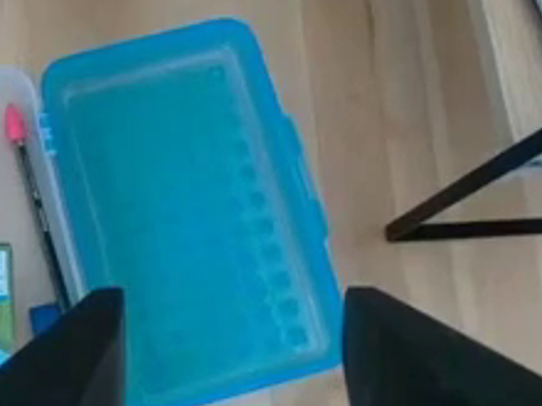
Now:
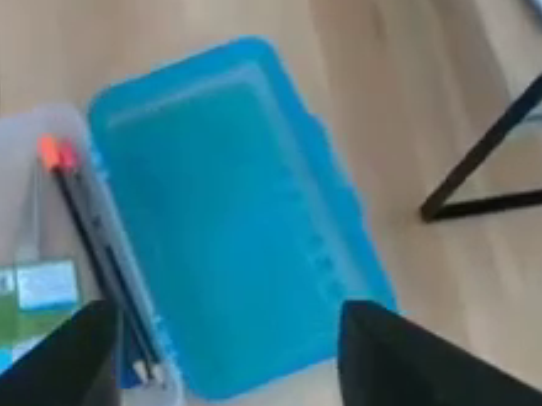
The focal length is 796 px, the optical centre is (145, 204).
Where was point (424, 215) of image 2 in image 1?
[390, 235]
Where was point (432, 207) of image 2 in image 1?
[399, 229]
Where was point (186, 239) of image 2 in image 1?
[134, 235]
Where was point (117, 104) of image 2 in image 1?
[75, 75]
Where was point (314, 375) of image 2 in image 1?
[250, 400]
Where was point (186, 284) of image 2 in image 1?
[128, 285]
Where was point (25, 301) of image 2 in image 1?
out of view
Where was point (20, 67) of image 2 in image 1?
out of view
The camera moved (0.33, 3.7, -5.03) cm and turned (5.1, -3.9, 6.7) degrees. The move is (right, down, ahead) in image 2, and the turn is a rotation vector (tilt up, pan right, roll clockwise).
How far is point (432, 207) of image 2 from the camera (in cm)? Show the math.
Match in image 1: (399, 229)
Lens distortion: small
Without the rotation = (399, 229) rotated by (-5.1, 3.9, -6.7) degrees = (467, 268)
Parallax in y = 268 - 207 = 61 px
Pixels from centre = 268 - 204 = 64 px
Depth = (focal length * move down - pixels from centre * move ahead) / parallax = (796 * 3.7 - 64 * (-5.03)) / 61 = (2945.2 - (-321.92)) / 61 = 3267.12 / 61 = 53.6 cm
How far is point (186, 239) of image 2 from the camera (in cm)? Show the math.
Match in image 1: (134, 235)
Lens distortion: small
Without the rotation = (134, 235) rotated by (-5.1, 3.9, -6.7) degrees = (196, 304)
Parallax in y = 304 - 239 = 65 px
Pixels from centre = 304 - 204 = 100 px
Depth = (focal length * move down - pixels from centre * move ahead) / parallax = (796 * 3.7 - 100 * (-5.03)) / 65 = (2945.2 - (-503)) / 65 = 3448.2 / 65 = 53.0 cm
